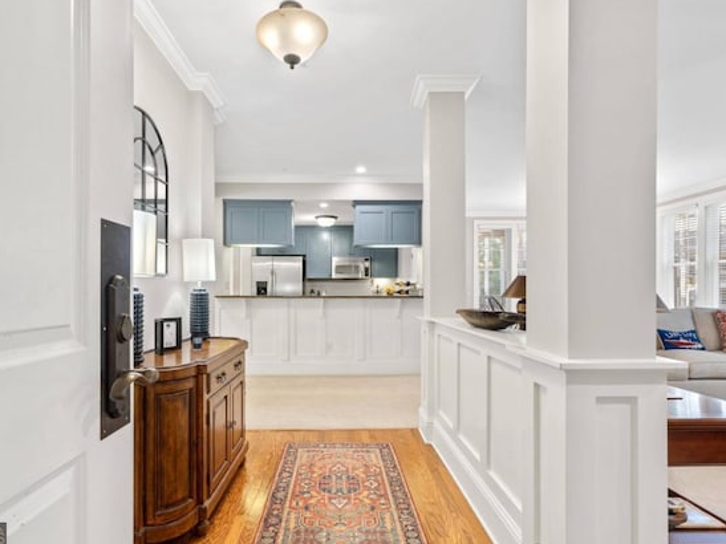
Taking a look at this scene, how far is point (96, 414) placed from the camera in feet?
2.21

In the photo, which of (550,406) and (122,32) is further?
(550,406)

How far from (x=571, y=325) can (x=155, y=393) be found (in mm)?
1598

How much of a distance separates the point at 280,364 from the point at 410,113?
130 inches

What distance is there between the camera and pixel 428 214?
3.18 metres

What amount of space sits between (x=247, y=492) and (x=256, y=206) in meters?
4.20

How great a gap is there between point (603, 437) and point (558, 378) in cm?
21

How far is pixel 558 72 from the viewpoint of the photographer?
4.24 feet

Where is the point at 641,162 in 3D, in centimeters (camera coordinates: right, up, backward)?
(83, 33, -127)

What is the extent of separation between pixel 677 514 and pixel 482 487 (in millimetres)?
769

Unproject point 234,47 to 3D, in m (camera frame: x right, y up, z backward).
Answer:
(-0.85, 1.48, -2.65)

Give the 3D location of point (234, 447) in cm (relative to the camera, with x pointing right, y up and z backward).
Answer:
(-76, -104, -241)

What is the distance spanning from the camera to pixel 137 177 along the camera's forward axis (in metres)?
2.25

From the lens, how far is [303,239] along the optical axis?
28.1 ft

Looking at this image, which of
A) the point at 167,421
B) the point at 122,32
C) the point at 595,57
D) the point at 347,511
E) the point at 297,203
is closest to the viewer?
the point at 122,32

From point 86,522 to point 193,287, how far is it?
2655mm

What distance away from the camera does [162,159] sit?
259 centimetres

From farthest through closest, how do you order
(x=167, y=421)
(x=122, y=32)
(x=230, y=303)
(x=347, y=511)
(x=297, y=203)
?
1. (x=297, y=203)
2. (x=230, y=303)
3. (x=347, y=511)
4. (x=167, y=421)
5. (x=122, y=32)

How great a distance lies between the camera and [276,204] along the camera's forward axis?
5825 mm

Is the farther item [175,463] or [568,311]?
[175,463]

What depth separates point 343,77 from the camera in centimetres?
308

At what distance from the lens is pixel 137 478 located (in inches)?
64.0

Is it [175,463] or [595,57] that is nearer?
[595,57]
